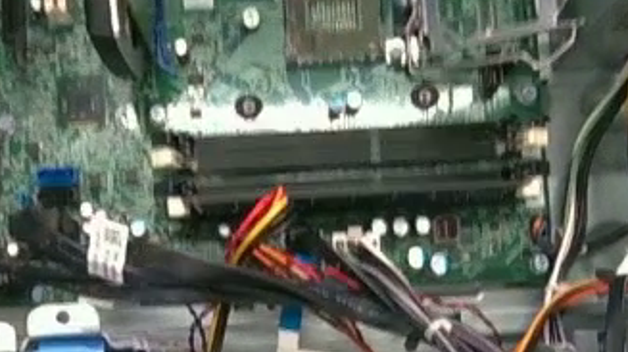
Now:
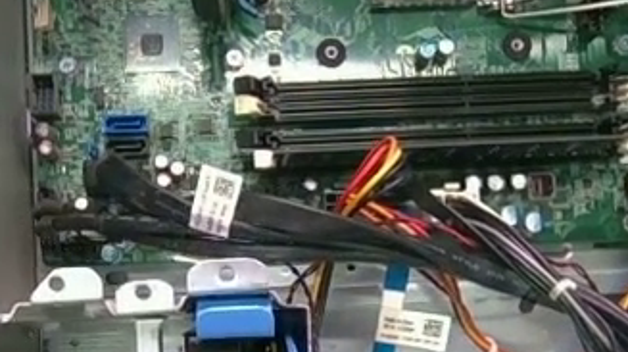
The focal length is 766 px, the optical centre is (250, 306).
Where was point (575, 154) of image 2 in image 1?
[476, 200]
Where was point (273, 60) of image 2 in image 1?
[194, 115]
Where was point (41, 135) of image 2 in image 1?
out of view
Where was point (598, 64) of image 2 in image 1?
[500, 114]
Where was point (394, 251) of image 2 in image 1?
[278, 293]
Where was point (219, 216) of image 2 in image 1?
[112, 262]
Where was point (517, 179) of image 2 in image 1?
[421, 224]
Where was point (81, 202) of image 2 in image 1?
[12, 248]
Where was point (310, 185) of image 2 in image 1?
[223, 231]
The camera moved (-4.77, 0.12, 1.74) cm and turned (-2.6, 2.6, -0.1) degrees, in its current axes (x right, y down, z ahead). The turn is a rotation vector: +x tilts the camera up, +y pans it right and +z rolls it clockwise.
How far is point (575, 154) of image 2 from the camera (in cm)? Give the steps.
Match in image 1: (476, 200)
Lens distortion: small
With the camera's turn undone = (476, 200) rotated by (2.6, -2.6, 0.1) degrees = (440, 166)
Parallax in x = 440 − 575 = -135 px
Pixels from centre = 440 − 250 = 190 px
Depth = (focal length × move right − pixels from centre × move ahead) ÷ parallax = (766 × (-4.77) − 190 × 1.74) ÷ (-135) = (-3653.82 − 330.6) ÷ (-135) = -3984.42 ÷ (-135) = 29.5 cm
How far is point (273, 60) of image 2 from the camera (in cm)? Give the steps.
Match in image 1: (194, 115)
Lens distortion: small
With the camera's turn undone = (194, 115) rotated by (2.6, -2.6, 0.1) degrees = (158, 77)
Parallax in x = 158 − 273 = -115 px
Pixels from centre = 158 − 250 = -92 px
Depth = (focal length × move right − pixels from centre × move ahead) ÷ parallax = (766 × (-4.77) − (-92) × 1.74) ÷ (-115) = (-3653.82 − (-160.08)) ÷ (-115) = -3493.74 ÷ (-115) = 30.4 cm
